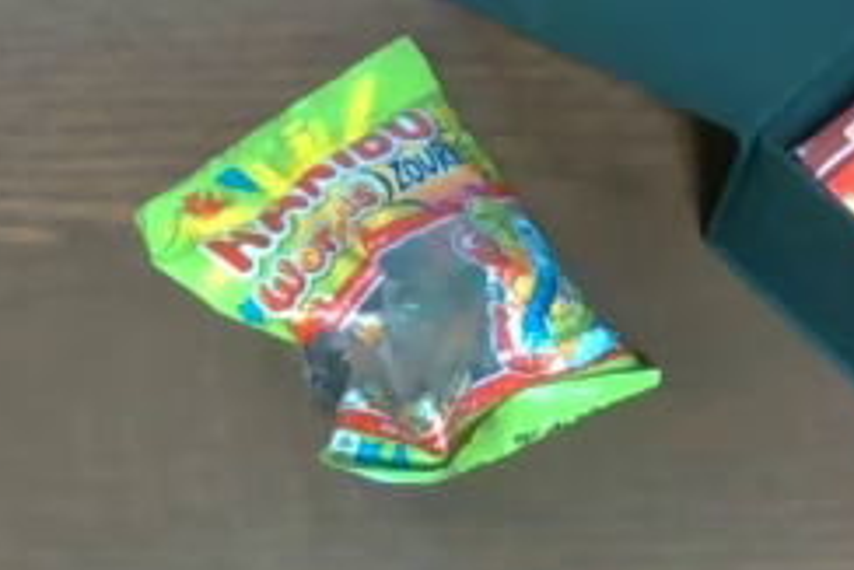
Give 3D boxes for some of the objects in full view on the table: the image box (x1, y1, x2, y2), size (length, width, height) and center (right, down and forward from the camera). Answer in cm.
green candy bag: [136, 38, 658, 483], [16.7, 12.9, 4.7], [-1.4, 0.1, 43.6] cm

